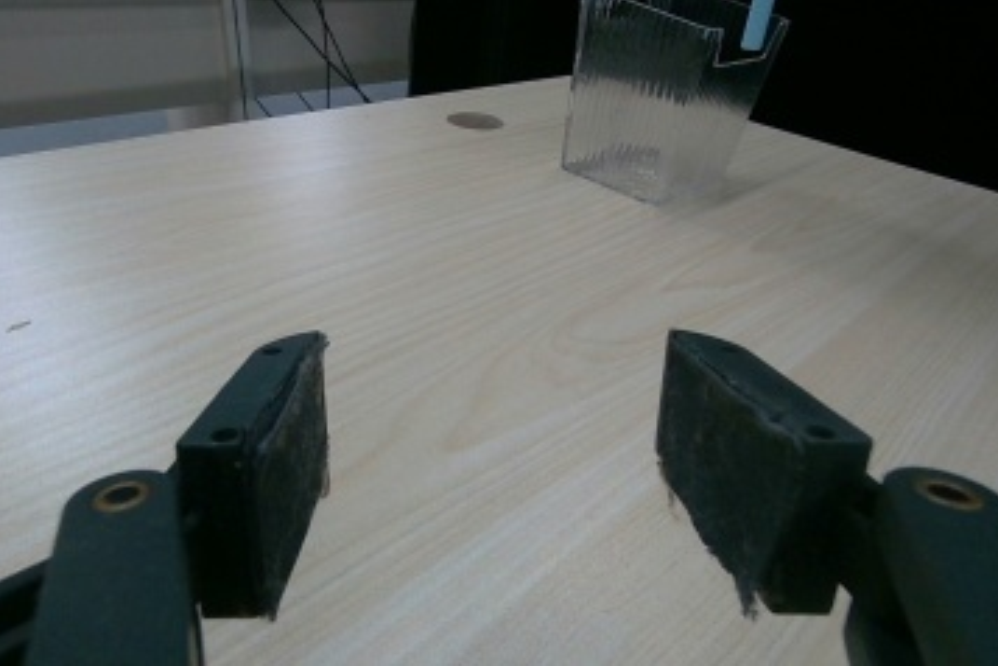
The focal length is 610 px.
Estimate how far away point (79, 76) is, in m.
1.336
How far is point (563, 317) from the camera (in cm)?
27.6
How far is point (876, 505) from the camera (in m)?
0.065
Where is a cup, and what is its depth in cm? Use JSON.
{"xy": [666, 102], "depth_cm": 35.7}
